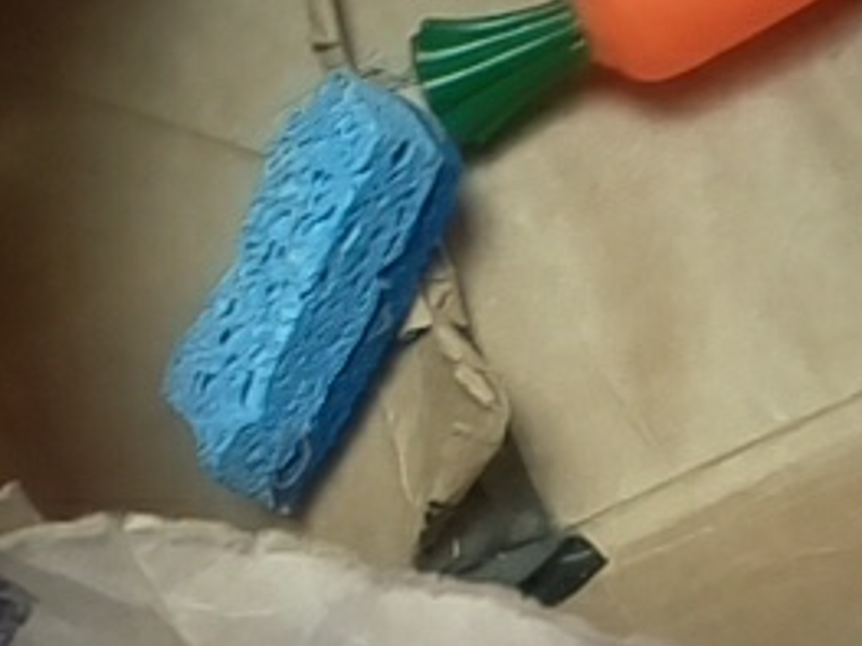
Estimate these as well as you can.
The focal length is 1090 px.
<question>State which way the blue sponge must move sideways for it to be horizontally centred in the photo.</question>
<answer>Right</answer>
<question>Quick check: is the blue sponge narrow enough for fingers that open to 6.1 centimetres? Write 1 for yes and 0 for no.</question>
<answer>1</answer>
